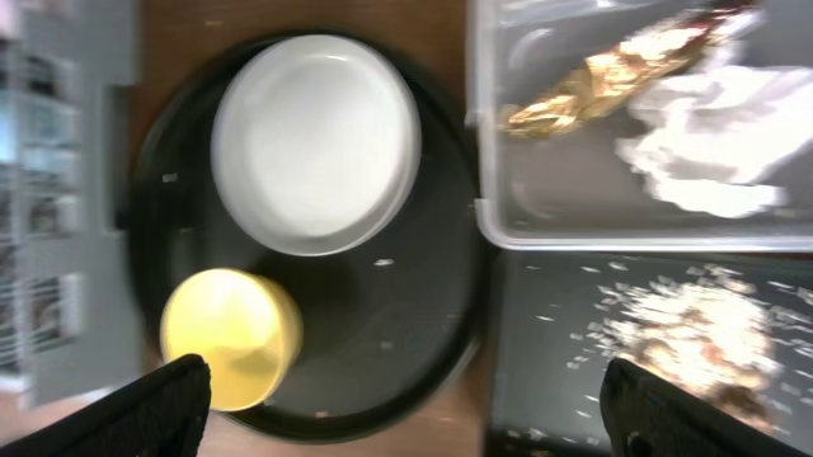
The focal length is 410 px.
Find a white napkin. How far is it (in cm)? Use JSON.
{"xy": [727, 112], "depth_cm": 24.9}
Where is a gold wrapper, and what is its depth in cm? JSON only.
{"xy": [665, 48], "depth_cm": 27.6}
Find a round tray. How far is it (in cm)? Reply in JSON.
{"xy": [388, 296], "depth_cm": 35.8}
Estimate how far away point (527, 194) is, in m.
0.32
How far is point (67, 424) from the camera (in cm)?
6.2
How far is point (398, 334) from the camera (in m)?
0.36
